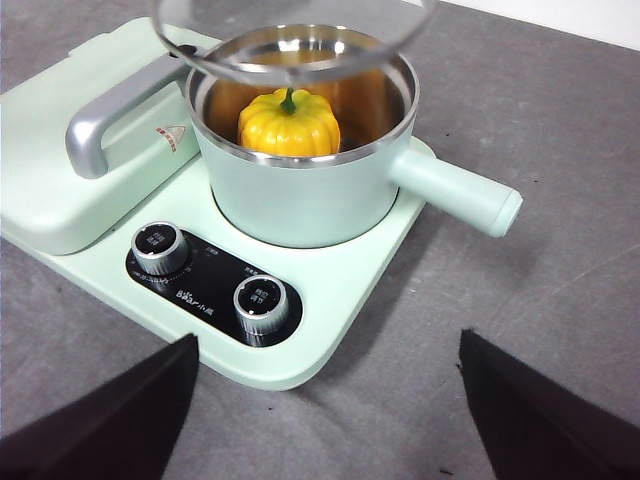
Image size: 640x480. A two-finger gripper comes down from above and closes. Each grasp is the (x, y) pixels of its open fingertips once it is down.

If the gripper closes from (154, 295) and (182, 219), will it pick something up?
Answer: No

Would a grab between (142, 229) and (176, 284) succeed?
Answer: Yes

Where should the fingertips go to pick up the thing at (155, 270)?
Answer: [[126, 246], [176, 281]]

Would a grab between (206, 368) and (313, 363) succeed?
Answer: No

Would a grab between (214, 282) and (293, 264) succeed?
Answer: No

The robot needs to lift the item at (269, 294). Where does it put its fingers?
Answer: [[220, 319], [304, 301]]

